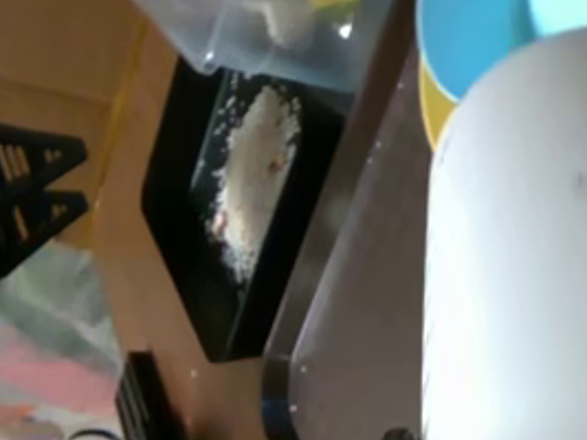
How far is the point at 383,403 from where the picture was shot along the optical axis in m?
0.373

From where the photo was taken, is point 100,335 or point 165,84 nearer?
point 165,84

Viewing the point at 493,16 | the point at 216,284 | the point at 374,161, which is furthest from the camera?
the point at 216,284

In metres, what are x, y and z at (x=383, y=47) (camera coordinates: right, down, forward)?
(0.052, -0.097, 0.402)

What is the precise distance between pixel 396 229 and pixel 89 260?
80.1 cm

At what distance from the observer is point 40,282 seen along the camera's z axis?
1102 millimetres

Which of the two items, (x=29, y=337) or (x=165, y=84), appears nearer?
(x=165, y=84)

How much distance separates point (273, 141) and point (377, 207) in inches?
6.07

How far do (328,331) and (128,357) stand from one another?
14.28 inches

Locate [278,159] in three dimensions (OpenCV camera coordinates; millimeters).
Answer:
(-8, -43, 525)

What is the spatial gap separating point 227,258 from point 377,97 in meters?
0.226

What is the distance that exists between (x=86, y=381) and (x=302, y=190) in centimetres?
87.3

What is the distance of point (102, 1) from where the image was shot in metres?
0.936

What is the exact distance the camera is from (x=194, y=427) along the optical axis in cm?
61.3

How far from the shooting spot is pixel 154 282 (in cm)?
76.3

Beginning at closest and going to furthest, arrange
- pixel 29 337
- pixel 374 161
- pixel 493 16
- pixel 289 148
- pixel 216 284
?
pixel 493 16 < pixel 374 161 < pixel 289 148 < pixel 216 284 < pixel 29 337

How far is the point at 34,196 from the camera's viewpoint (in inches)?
18.46

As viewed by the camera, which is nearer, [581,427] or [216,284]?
[581,427]

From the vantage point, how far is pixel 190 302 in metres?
0.554

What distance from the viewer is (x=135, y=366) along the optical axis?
72.9cm

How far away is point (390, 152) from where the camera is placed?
0.398m

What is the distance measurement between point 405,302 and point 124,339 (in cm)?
53.4

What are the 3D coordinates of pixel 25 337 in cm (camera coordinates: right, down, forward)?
(-38.3, 17.3, 113.4)
